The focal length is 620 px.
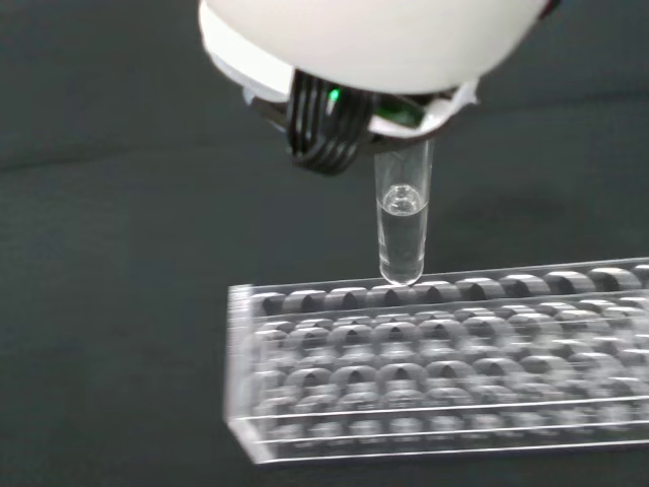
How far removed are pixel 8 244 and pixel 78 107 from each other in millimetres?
159

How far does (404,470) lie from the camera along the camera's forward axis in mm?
363

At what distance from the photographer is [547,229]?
452 mm

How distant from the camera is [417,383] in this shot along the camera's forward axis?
1.284 ft

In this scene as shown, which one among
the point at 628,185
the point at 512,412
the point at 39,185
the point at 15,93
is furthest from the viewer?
the point at 15,93

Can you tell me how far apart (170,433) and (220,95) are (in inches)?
12.45

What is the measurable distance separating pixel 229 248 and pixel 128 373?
0.116 meters

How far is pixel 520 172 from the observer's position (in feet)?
1.594

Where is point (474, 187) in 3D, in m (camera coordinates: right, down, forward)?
(0.114, -0.045, 0.482)

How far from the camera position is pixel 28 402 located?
1.359ft

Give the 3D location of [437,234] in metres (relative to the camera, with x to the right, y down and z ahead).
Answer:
(0.082, -0.007, 0.460)

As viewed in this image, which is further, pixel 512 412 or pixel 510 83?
pixel 510 83

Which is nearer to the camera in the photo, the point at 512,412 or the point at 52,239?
the point at 512,412

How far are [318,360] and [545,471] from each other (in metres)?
0.148

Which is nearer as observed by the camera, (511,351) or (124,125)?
(511,351)

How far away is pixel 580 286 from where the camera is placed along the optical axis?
1.373 ft

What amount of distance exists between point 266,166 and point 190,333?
15.9 centimetres

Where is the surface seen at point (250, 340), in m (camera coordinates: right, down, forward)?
(-0.044, 0.055, 0.356)

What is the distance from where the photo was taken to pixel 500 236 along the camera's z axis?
1.485 feet

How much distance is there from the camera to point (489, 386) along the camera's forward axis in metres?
0.385

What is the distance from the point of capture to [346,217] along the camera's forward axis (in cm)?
47.7

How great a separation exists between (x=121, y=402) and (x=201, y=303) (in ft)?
0.275

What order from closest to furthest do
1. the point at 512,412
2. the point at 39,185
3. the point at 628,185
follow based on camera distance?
the point at 512,412
the point at 628,185
the point at 39,185
